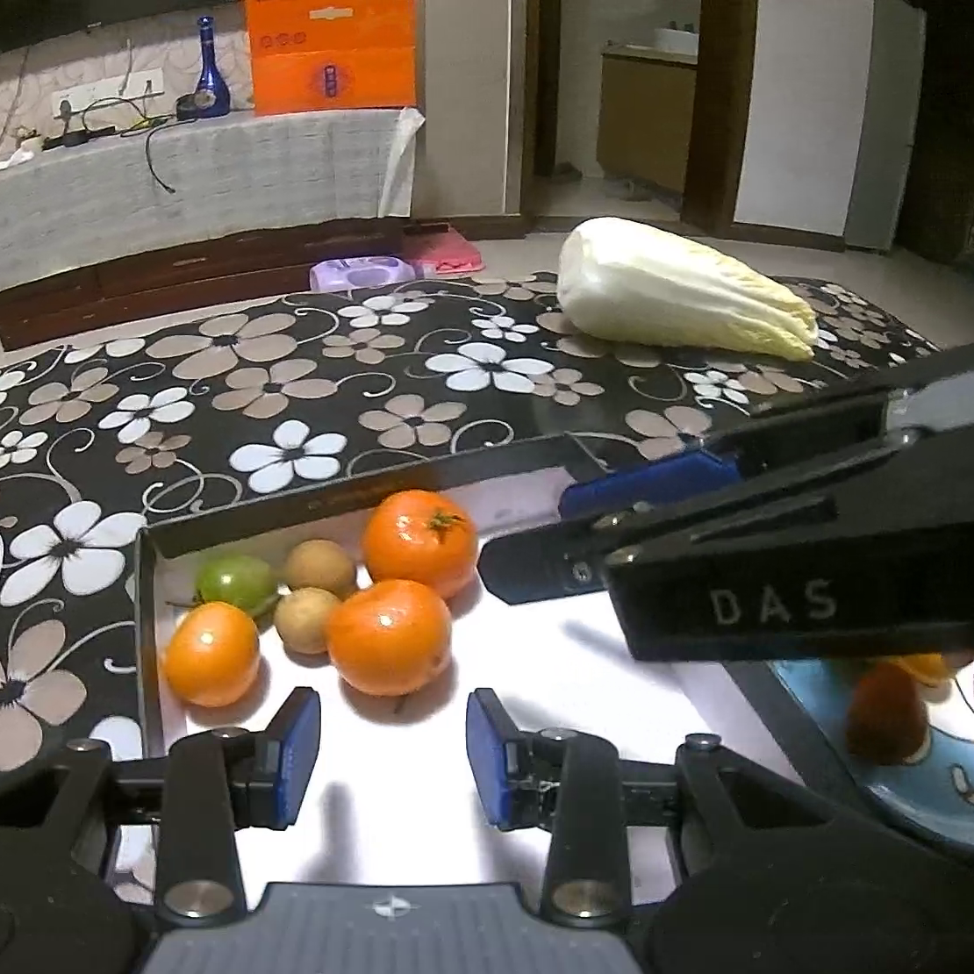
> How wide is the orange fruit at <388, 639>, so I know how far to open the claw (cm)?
roughly 3.8 cm
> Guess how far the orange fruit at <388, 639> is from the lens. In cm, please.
roughly 19.3 cm
